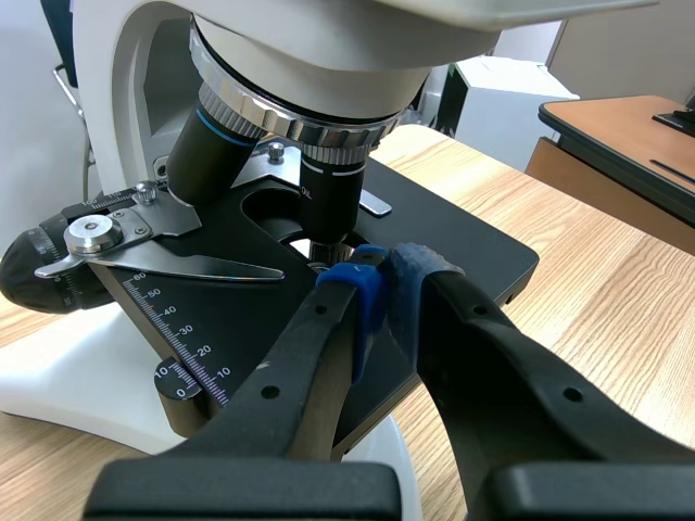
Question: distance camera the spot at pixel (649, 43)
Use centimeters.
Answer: About 150.3 cm.

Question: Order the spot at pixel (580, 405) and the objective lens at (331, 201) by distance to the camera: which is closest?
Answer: The spot at pixel (580, 405).

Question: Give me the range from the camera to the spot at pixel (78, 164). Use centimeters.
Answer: About 125.6 cm.

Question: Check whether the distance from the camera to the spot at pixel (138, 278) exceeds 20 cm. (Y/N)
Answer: N.

